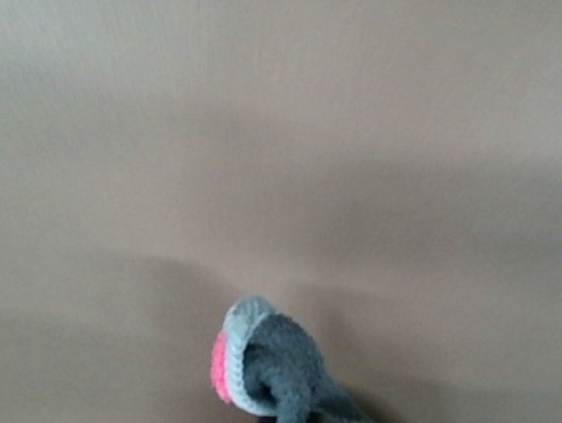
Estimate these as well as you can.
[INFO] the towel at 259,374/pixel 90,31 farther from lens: pixel 90,31
